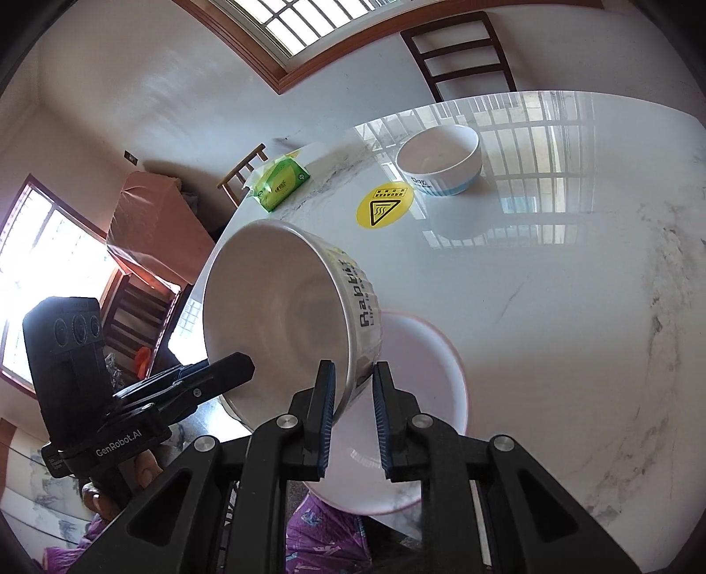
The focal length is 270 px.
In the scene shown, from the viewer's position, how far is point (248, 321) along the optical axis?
0.567 ft

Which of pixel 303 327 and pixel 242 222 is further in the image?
pixel 242 222

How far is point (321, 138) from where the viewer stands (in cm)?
128.0

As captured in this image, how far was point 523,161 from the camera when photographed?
280mm

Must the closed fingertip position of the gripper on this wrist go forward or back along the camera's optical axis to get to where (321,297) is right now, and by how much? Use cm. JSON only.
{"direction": "forward", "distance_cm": 3.8}

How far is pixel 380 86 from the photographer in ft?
2.950

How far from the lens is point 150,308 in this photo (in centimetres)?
229.7

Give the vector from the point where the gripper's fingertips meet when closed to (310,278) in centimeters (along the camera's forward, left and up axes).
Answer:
(3.7, 2.7, 5.0)

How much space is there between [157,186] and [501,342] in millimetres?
2629

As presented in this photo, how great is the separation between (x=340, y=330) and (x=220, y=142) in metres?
1.912

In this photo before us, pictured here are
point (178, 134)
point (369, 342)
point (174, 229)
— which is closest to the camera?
point (369, 342)

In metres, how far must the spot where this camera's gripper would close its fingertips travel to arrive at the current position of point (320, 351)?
0.045

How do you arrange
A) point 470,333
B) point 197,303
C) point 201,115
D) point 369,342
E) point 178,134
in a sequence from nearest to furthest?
1. point 369,342
2. point 470,333
3. point 197,303
4. point 201,115
5. point 178,134

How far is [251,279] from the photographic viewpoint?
164mm

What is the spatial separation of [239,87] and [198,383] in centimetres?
157.6

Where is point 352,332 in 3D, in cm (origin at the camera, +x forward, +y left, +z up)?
(10.0, 0.0, -1.2)

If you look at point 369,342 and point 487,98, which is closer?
point 369,342

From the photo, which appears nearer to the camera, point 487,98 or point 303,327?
point 303,327

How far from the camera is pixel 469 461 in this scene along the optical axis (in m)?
0.064

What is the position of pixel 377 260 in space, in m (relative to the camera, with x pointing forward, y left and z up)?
(0.345, -0.033, 0.051)

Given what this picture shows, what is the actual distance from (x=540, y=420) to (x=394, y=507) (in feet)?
0.440

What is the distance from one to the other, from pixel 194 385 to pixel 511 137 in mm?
482

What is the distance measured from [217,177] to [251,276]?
217.3cm

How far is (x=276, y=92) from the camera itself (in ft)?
3.401

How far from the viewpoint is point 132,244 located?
173.2 cm

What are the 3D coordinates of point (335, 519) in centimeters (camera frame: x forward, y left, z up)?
(36.2, 2.9, -38.5)

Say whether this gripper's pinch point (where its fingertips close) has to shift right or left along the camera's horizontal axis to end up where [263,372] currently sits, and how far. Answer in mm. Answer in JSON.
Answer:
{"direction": "left", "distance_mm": 60}
